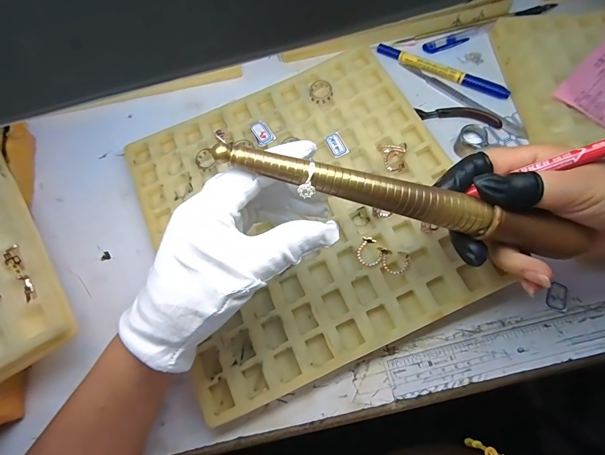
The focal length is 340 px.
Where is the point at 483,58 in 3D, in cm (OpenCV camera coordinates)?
(19.6, -18.2, 36.9)

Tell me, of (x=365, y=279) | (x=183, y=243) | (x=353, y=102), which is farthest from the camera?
(x=353, y=102)

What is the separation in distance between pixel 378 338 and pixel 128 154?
0.919ft

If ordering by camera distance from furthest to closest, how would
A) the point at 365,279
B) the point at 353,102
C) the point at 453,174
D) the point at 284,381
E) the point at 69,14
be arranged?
the point at 69,14 > the point at 353,102 > the point at 365,279 > the point at 284,381 > the point at 453,174

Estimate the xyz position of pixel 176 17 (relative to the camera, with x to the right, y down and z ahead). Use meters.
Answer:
(-0.170, -0.284, 0.462)

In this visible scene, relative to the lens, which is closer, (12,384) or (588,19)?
(12,384)

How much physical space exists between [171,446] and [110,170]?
9.94 inches

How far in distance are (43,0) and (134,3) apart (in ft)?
0.319

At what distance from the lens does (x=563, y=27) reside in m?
0.356

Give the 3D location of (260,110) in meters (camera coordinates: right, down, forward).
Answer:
(-0.042, -0.116, 0.339)

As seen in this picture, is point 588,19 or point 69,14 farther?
point 69,14

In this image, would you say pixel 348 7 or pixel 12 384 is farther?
pixel 348 7

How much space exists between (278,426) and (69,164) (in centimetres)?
31.2

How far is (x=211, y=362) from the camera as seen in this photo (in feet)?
0.871

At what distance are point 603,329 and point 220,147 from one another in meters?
0.311

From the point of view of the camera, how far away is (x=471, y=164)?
216mm

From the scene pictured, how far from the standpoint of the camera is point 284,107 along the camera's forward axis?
33.8cm

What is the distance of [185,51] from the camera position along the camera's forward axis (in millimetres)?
482

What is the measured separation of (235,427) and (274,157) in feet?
0.652

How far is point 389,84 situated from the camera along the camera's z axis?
1.072 ft

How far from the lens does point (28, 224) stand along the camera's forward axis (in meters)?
0.269

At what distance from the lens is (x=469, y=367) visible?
25.8cm

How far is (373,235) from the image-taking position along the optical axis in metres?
0.283
